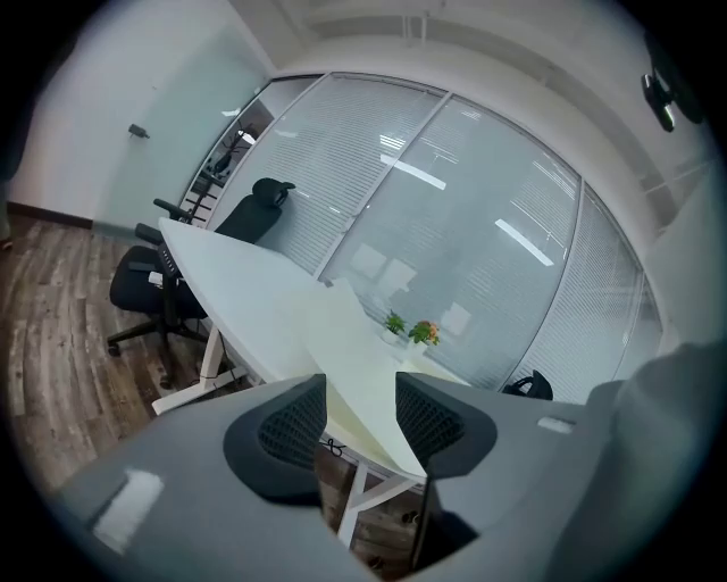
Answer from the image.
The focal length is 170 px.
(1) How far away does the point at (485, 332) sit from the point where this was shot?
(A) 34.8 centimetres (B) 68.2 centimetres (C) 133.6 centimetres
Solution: (B) 68.2 centimetres
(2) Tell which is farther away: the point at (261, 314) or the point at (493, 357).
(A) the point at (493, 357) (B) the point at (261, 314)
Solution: (A) the point at (493, 357)
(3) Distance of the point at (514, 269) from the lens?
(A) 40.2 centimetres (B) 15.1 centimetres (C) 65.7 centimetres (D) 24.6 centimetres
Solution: (C) 65.7 centimetres
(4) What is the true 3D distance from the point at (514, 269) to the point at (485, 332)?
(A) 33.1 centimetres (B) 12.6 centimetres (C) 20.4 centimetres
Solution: (A) 33.1 centimetres
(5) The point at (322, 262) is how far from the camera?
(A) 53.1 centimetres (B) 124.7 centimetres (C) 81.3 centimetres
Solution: (C) 81.3 centimetres
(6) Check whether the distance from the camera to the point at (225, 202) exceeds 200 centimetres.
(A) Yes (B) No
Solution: (B) No
